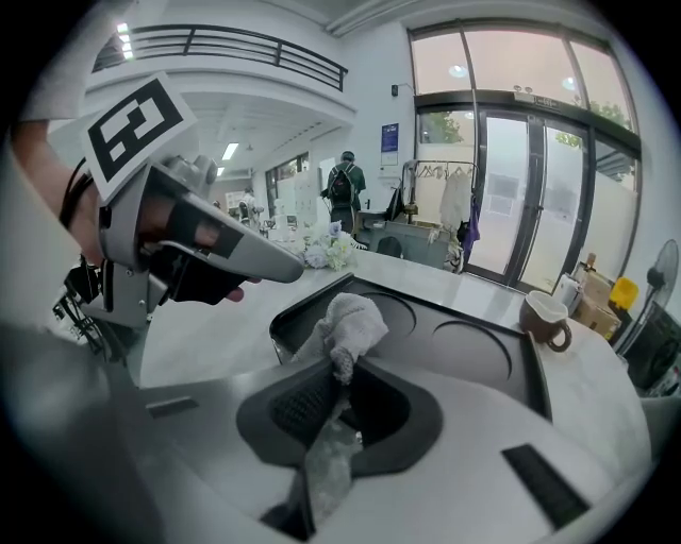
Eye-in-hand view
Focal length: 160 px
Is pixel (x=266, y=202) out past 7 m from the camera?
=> nope
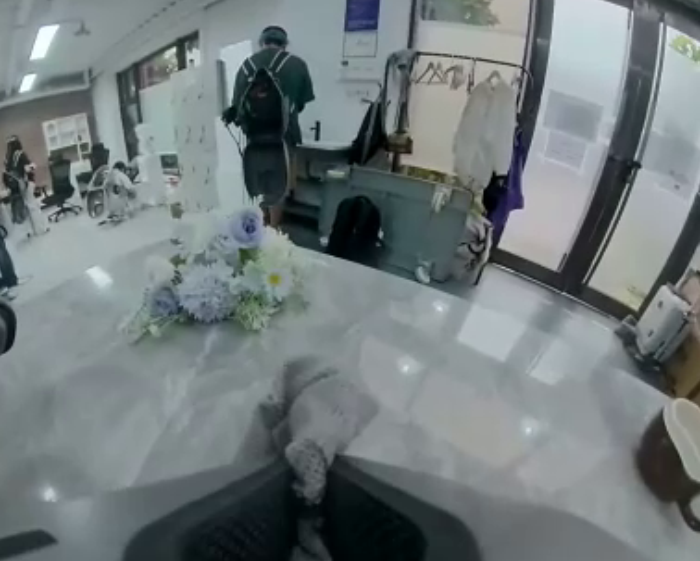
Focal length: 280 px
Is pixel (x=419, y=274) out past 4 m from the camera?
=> nope
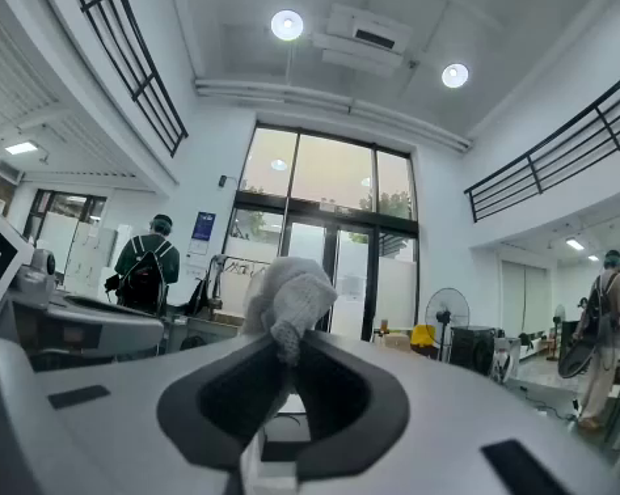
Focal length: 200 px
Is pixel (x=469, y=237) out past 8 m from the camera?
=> nope
